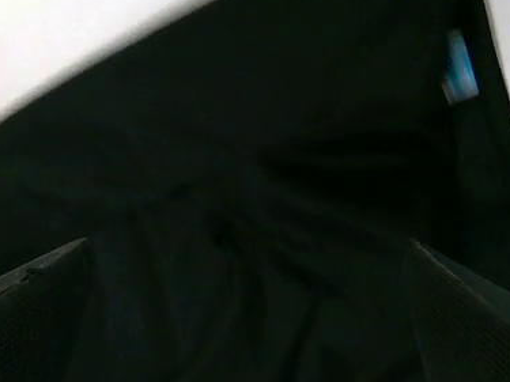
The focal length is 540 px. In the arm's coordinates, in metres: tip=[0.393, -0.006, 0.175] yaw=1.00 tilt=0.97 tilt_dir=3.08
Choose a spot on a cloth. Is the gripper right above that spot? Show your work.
Cloth: at (230, 174)
Where the gripper would land: (430, 205)
Error right in the image ≈ -0.128 m
Error up in the image ≈ 0.012 m
Image right, in the arm's axes = (cos(yaw), sin(yaw)) = (cos(1.00), sin(1.00)) = (0.540, 0.841)
Image up, in the arm's axes = (-sin(yaw), cos(yaw)) = (-0.841, 0.540)
Move = error right × image right + error up × image up = -0.128 × (0.540, 0.841) + 0.012 × (-0.841, 0.540) = (-0.079, -0.101) m
New position = tip + move = (0.393, -0.006) + (-0.079, -0.101) = (0.314, -0.107) m
Length of the move = √((-0.079)² + (-0.101)²) = 0.128 m
Lined up (within 0.02 m)? 0.128 ≥ 0.02, so no
